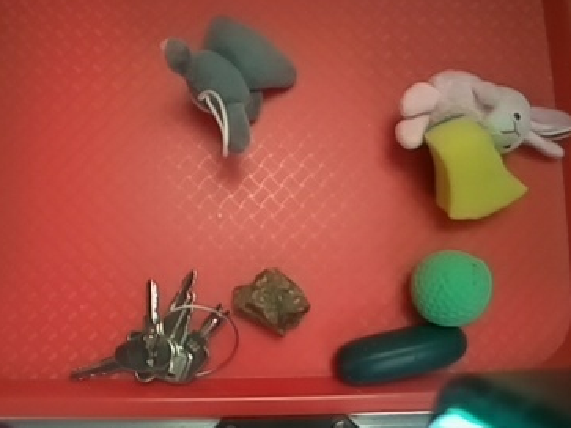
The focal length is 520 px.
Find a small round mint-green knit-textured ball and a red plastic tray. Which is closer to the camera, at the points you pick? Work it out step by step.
Small round mint-green knit-textured ball: pixel (452, 285), depth ≈ 27.2 cm
Red plastic tray: pixel (2, 121), depth ≈ 31.2 cm
Depths: 27.2 < 31.2
Closer: small round mint-green knit-textured ball
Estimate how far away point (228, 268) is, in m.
0.30
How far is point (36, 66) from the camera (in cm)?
31.5
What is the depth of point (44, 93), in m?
0.31
